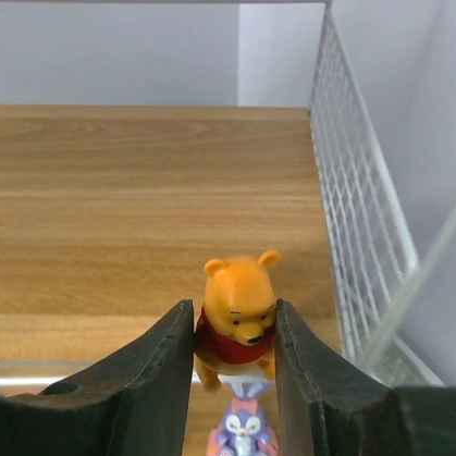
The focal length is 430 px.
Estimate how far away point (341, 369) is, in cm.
8.5
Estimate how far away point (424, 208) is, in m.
0.390
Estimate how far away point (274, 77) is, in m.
0.514
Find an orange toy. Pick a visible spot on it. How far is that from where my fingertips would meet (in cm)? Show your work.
Where the fingertips would meet: pixel (233, 312), depth ≈ 14.9 cm
Orange toy: pixel (234, 334), depth ≈ 10.9 cm
Ahead = object depth − fingertip depth = 10.9 − 14.9 = -4.0 cm
Right of the fingertips ≈ 0.2 cm
Down from the fingertips ≈ 0.1 cm
Distance = √(ahead² + right² + down²) = √((-4.0)² + 0.2² + 0.1²) = 4.0 cm
